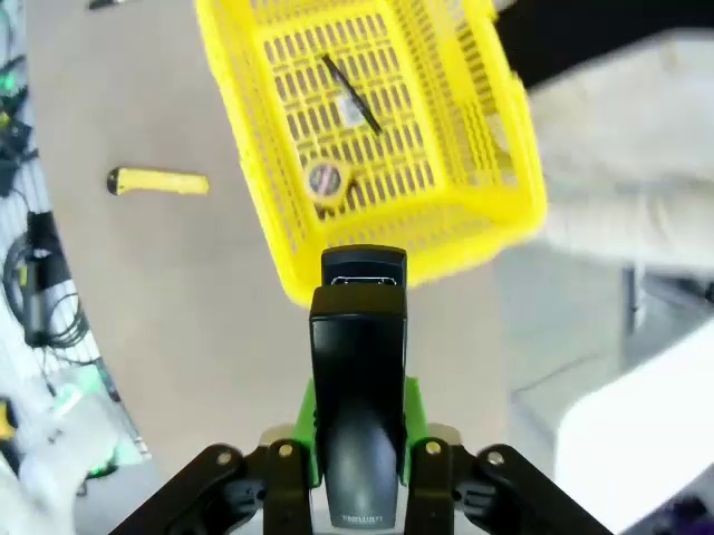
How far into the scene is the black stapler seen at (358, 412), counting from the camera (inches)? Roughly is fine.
5 inches.
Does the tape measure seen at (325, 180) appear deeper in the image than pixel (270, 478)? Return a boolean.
True
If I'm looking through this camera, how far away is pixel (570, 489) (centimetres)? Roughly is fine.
74 centimetres.
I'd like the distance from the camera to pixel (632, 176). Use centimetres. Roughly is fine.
40 centimetres.
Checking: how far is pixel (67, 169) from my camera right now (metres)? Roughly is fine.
0.46 metres.
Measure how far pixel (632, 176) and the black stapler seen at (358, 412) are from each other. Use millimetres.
466 millimetres.
